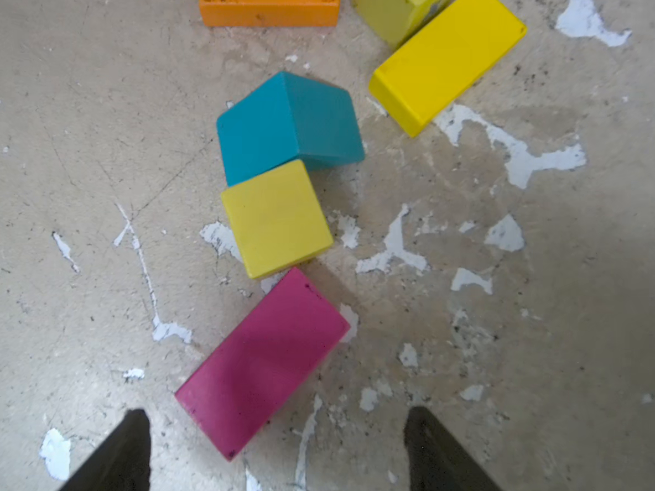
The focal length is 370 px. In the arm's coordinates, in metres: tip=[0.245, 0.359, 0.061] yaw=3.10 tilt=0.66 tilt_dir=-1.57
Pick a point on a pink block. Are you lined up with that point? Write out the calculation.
Pink block: pixel (275, 348)
Where the gripper would land if it went straight down: (275, 395)
Offset right in the image ≈ 0.000 m
Offset up in the image ≈ 0.015 m
Image right, in the arm's axes = (cos(yaw), sin(yaw)) = (cos(3.10), sin(3.10)) = (-0.999, 0.042)
Image up, in the arm's axes = (-sin(yaw), cos(yaw)) = (-0.042, -0.999)
Move = offset right × image right + offset up × image up = 0.000 × (-0.999, 0.042) + 0.015 × (-0.042, -0.999) = (-0.001, -0.015) m
Goal = tip + move = (0.245, 0.359) + (-0.001, -0.015) = (0.244, 0.344) m
Length of the move = √((-0.001)² + (-0.015)²) = 0.015 m
Lined up (within 0.02 m)? 0.015 < 0.02, so yes
